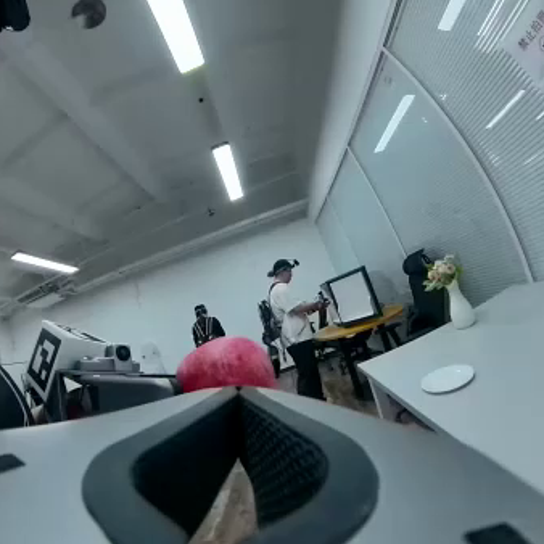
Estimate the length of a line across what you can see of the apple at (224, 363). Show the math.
Actual size ≈ 6.4 cm
Endpoints: (178, 366), (268, 361)
Size in pixels = √((268 - 178)² + (366 - 361)²) = 90 px
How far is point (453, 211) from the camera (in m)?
1.258
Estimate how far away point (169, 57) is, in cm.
201.0
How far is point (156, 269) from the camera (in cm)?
487.2
